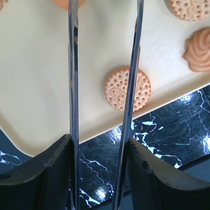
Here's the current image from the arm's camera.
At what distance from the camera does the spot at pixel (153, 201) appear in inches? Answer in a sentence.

From the viewpoint of this photo, the spot at pixel (153, 201) is 2.9 inches away.

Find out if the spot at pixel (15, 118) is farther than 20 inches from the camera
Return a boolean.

False

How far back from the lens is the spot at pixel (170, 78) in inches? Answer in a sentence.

From the viewpoint of this photo, the spot at pixel (170, 78) is 8.5 inches away.

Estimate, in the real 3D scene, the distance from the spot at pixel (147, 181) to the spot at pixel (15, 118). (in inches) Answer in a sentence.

A straight line from the spot at pixel (147, 181) to the spot at pixel (15, 118) would be 7.9 inches long.

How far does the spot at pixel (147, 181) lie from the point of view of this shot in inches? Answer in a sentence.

The spot at pixel (147, 181) has a depth from the camera of 3.3 inches.

